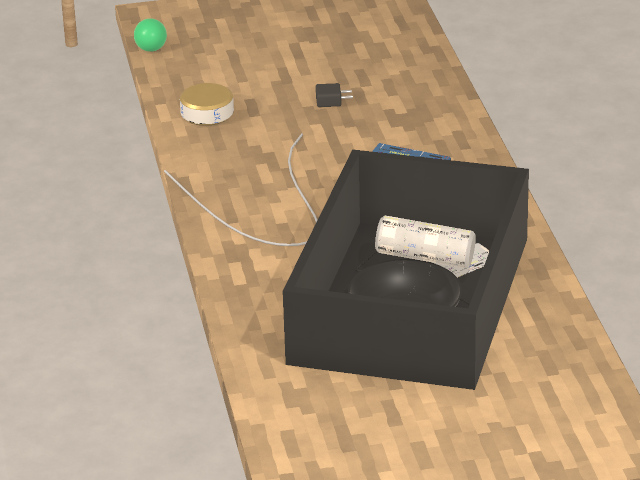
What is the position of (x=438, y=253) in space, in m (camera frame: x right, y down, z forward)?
(0.165, 0.019, 3.261)

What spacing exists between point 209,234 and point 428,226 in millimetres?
361

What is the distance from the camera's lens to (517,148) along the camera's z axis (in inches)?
191.05

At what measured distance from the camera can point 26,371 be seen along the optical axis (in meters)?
4.23

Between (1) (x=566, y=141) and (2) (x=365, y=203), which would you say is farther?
(1) (x=566, y=141)

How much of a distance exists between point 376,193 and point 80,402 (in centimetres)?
94.5

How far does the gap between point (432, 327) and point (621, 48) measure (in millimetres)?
2268

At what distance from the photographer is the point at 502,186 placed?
3.37 meters

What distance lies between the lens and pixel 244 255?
340.1cm

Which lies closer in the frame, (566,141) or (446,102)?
(446,102)

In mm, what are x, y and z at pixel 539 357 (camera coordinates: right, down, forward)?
(296, 158, 3167)

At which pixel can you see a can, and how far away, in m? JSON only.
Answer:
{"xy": [425, 241], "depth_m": 3.262}

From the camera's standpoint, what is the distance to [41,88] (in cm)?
512.4

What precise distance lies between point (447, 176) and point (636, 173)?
1.45 metres

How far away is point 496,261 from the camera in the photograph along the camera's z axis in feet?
10.37

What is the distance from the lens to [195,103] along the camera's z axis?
12.190 ft

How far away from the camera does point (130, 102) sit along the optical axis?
506.1cm

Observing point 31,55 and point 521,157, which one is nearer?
point 521,157
